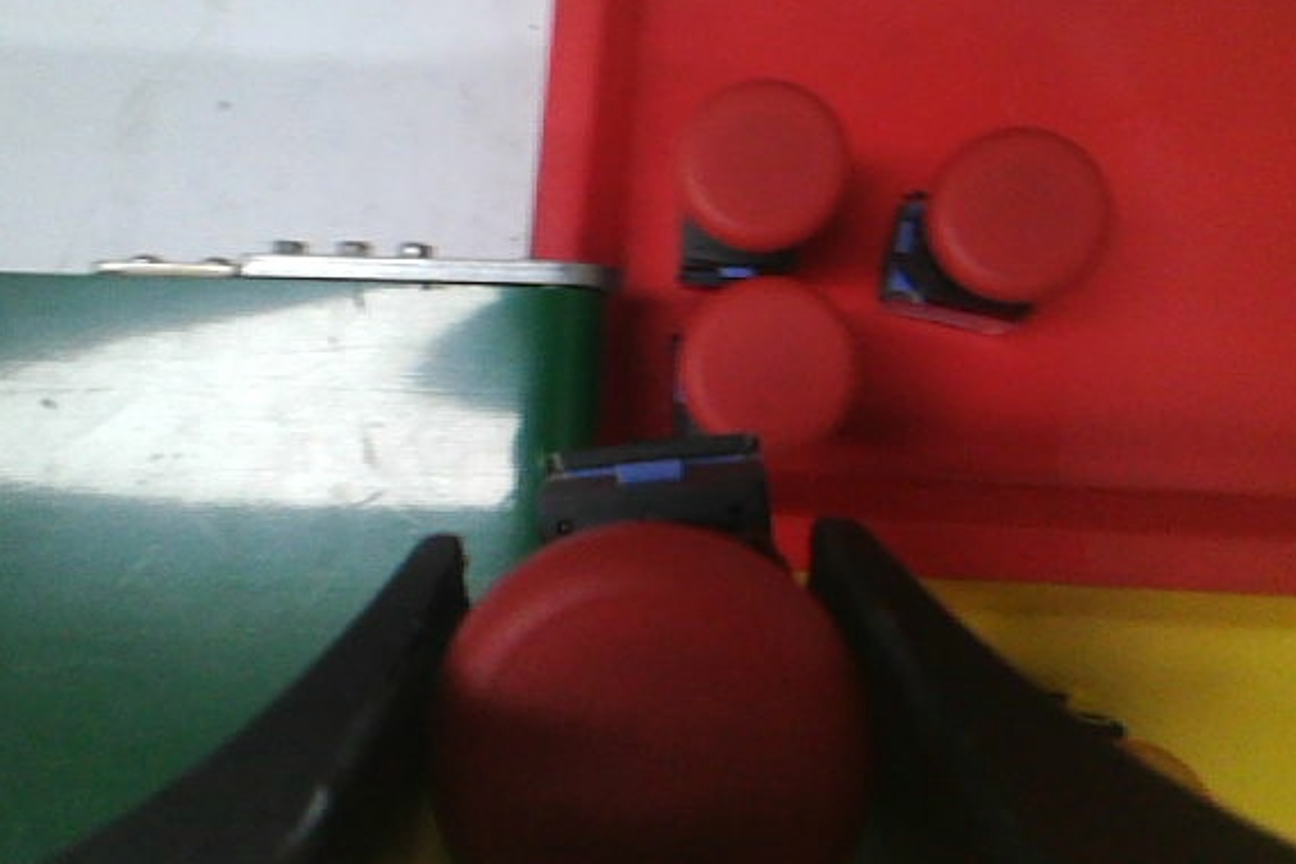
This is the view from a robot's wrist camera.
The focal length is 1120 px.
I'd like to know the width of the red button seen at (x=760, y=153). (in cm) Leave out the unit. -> 3.5
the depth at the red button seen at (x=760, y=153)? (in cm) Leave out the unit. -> 23.7
